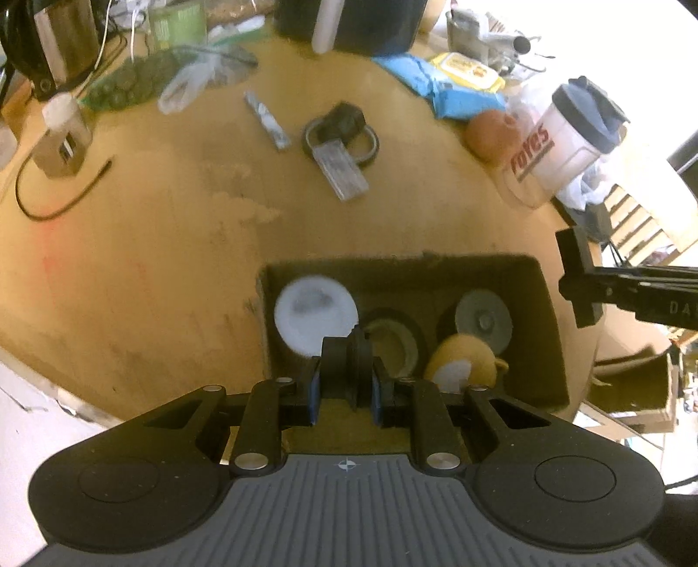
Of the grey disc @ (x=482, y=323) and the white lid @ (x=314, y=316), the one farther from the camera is the grey disc.
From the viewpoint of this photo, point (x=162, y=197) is 0.284 metres away.
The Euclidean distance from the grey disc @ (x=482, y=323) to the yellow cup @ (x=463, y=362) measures 0.058 metres.
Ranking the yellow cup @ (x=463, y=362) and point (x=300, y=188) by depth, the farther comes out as point (x=300, y=188).
